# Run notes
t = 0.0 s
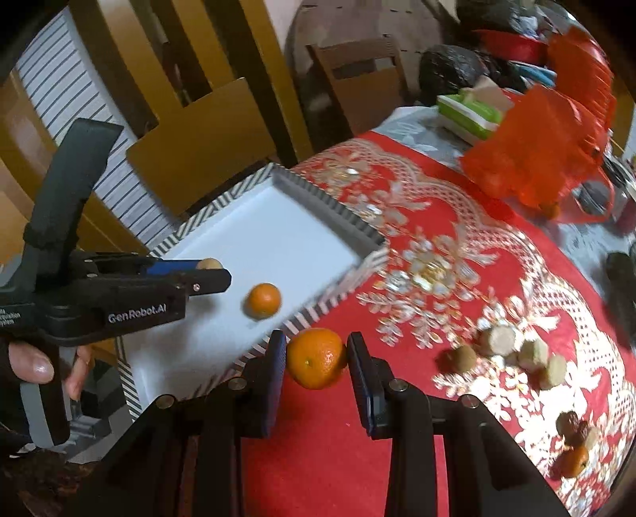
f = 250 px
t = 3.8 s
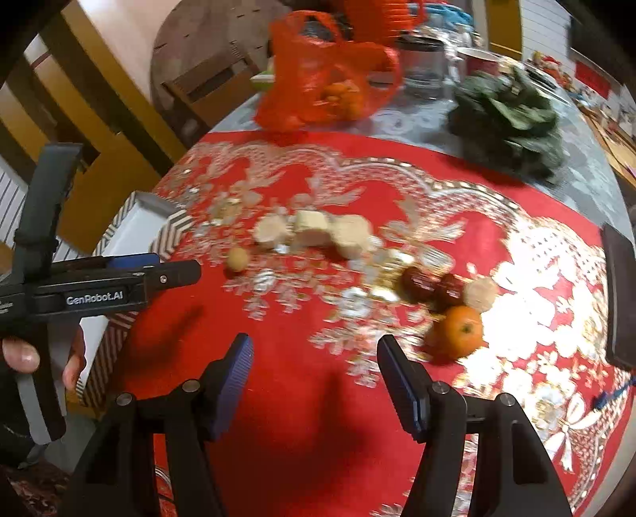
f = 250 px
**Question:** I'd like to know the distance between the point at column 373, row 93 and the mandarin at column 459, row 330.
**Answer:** 32.0 centimetres

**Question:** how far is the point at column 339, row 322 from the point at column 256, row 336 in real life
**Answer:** 7.0 centimetres

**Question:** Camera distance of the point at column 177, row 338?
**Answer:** 22.0 centimetres

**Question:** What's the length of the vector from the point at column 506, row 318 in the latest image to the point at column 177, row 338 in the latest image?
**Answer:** 30.2 centimetres

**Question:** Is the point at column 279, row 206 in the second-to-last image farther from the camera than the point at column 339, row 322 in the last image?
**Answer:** yes

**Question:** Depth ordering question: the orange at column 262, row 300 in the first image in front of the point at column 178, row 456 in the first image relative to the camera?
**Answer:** no

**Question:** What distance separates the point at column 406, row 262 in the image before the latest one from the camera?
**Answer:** 24.0 centimetres

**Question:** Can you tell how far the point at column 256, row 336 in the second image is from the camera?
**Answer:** 19.6 centimetres

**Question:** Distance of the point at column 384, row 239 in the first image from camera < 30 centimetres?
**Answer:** yes

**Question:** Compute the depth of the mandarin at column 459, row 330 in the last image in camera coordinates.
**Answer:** 12.8 centimetres

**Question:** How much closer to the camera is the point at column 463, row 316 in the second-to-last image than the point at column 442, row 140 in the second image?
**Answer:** 5.2 centimetres

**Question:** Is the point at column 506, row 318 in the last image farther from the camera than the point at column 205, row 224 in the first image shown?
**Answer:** no

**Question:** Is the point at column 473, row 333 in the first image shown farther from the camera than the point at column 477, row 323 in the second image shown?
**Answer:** yes

